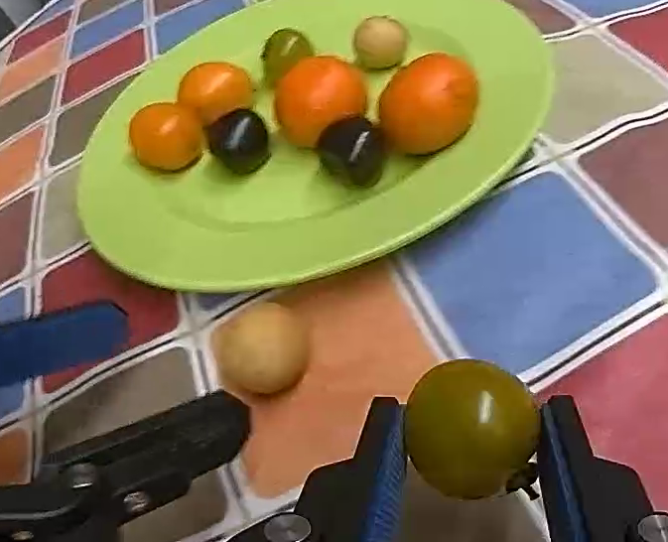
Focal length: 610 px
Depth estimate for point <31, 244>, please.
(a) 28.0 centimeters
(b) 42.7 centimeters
a
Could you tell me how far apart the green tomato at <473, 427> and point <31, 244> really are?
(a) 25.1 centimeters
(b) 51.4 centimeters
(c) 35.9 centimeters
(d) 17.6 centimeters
a
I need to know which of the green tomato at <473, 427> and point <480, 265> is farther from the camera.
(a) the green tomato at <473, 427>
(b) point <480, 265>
b
